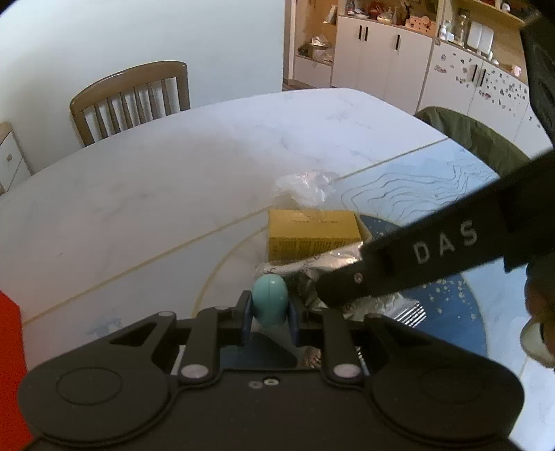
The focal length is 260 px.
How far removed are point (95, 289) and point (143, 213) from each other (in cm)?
10.5

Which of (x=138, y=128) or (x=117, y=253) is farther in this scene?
(x=138, y=128)

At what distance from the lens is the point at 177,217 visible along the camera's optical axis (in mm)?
259

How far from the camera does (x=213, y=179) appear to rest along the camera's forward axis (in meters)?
0.325

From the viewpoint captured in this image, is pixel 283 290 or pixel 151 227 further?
pixel 151 227

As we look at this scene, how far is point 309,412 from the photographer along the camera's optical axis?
0.148ft

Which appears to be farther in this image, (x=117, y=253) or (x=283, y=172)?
(x=283, y=172)

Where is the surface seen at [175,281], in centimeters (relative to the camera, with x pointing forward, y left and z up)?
(20.4, 8.7, -3.9)

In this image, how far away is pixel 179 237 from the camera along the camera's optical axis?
0.787ft

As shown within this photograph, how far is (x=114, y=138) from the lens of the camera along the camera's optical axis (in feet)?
1.184

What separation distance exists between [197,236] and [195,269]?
1.62 inches

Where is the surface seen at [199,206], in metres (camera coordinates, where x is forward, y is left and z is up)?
(0.280, 0.088, 0.033)

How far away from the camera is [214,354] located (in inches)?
2.64

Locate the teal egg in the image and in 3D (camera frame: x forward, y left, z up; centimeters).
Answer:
[270, 300], at (12.4, 0.4, -3.2)

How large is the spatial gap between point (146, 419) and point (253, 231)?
0.236m

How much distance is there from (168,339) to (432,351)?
8.6cm

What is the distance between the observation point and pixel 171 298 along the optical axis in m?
0.192

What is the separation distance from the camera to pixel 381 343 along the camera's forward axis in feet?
0.234
